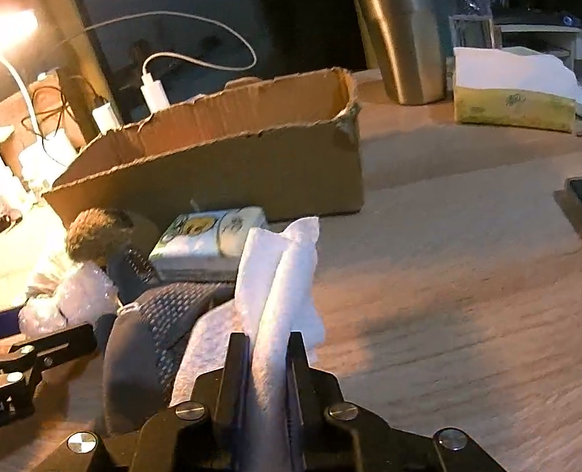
Quick one: pixel column 45, row 142 or pixel column 163, row 334, which is farther out from the camera? Format: JSON Answer: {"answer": "pixel column 45, row 142"}
How much further from the camera does pixel column 462, row 246 appear to be than pixel column 318, row 356 in cm? Format: JSON Answer: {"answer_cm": 2.8}
Of pixel column 566, row 296 and pixel column 214, row 155, is the latter farther from the camera? Format: JSON Answer: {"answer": true}
How far does pixel column 473, row 156 lie from the point of view of this shot in cm? Format: JSON Answer: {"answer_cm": 24.8}
How distant is pixel column 214, row 155 from pixel column 462, row 246 in cm? Format: JSON Answer: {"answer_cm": 15.2}
